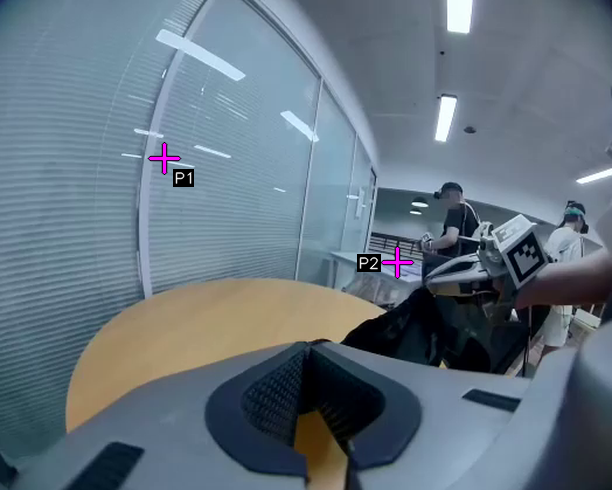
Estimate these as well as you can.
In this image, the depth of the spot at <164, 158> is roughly 0.5 meters.
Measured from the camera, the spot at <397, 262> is 1.9 meters away.
